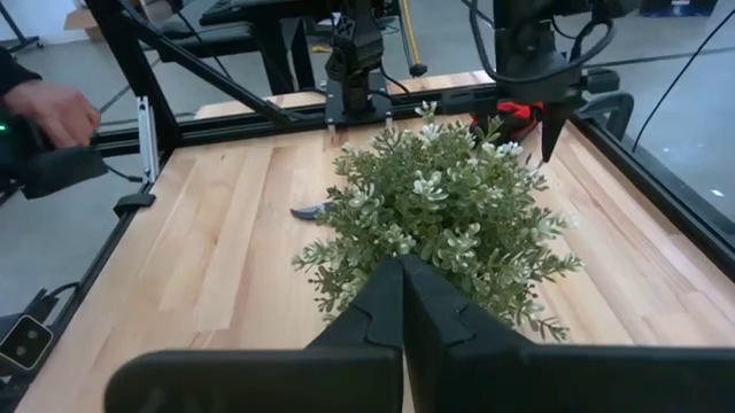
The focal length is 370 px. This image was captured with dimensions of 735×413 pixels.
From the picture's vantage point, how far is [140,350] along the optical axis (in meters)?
0.391

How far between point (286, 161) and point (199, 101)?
2793mm

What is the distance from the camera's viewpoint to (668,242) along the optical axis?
426 mm

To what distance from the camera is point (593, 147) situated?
578mm

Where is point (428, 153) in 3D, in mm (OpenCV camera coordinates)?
(46, -40, 267)

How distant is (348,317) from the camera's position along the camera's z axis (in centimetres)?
6.8

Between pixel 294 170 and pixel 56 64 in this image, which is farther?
pixel 56 64

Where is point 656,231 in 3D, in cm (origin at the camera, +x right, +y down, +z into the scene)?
(34.9, 2.7, 44.0)

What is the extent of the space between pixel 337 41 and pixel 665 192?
1.706 ft

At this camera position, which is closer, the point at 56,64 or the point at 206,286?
the point at 206,286

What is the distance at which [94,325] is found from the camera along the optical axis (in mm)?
422

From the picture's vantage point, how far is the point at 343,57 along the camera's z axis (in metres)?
0.625

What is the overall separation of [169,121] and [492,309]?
0.673 meters

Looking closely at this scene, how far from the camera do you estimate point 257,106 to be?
0.677 meters

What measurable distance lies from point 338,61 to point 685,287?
0.566m

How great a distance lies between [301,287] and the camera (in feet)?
1.420

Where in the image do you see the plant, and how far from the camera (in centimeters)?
(442, 224), 22.9 centimeters

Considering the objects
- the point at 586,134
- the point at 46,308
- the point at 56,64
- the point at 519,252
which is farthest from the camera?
the point at 56,64
